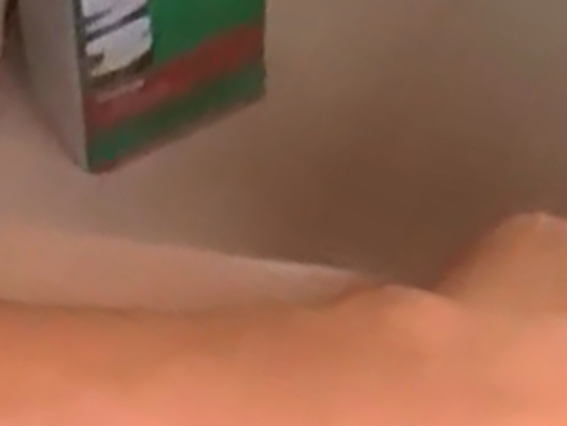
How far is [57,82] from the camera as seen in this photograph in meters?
1.08

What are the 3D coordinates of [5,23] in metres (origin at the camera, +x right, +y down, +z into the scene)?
(-0.196, -0.133, 1.036)

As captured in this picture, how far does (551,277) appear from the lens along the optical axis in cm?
37.2

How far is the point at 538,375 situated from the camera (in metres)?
0.34

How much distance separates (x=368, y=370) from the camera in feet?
1.06

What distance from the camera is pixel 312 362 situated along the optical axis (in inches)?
12.56

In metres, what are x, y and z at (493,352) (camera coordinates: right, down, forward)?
(0.046, 0.031, 0.339)

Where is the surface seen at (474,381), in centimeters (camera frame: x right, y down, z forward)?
(4.1, 3.6, 32.9)

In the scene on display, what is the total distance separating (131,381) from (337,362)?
4.9 centimetres

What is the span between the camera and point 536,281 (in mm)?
370

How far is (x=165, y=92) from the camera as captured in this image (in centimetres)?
102.7

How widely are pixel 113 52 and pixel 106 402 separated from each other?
2.305 feet

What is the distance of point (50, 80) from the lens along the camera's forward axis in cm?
108.4

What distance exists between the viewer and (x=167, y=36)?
99.4cm

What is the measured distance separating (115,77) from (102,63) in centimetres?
2.0

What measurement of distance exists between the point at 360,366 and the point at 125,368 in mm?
54
